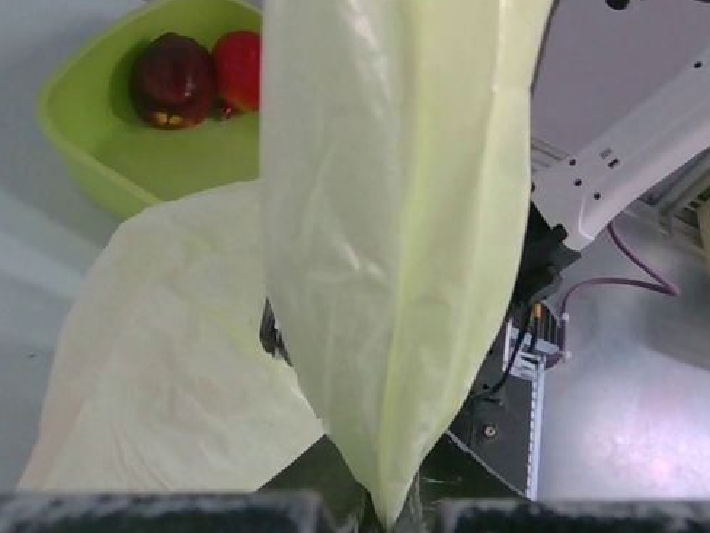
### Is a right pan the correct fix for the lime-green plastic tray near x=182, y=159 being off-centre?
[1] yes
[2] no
[2] no

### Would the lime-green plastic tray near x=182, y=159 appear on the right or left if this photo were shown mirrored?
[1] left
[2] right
[2] right

